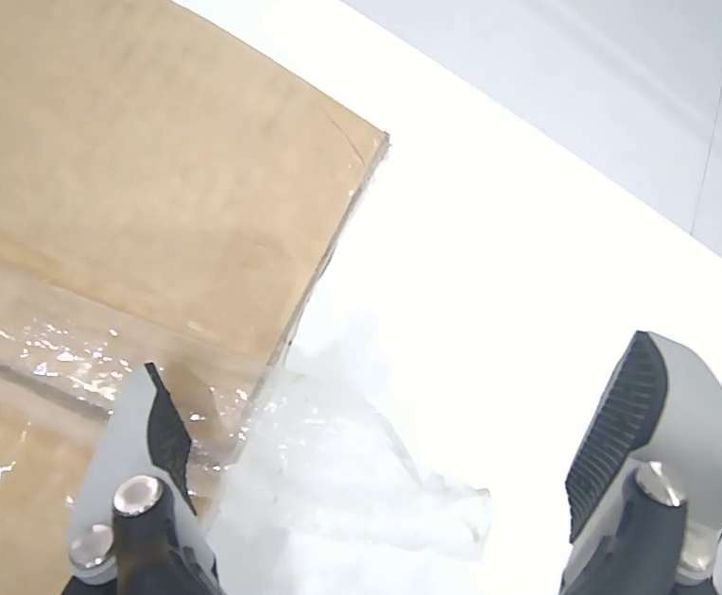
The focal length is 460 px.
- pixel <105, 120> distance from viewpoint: 141 millimetres
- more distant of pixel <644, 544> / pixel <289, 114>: pixel <289, 114>
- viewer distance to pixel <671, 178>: 1263 millimetres
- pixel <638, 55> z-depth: 1315 millimetres
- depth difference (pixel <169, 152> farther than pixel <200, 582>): 76 millimetres
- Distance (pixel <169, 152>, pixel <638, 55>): 1640 millimetres
